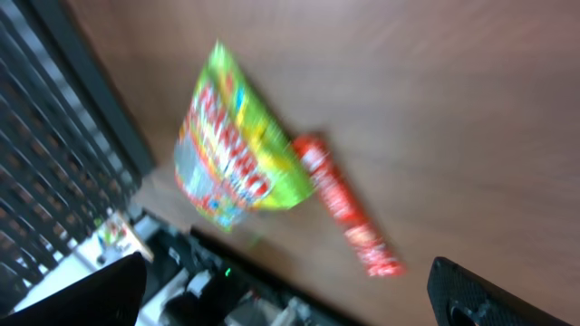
The sideways correction needed to align the end effector with the red Nescafe stick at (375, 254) is 7.9 cm to the right.
Moving straight along its axis, the tool tip reaches the level of the red Nescafe stick after 13.6 cm.
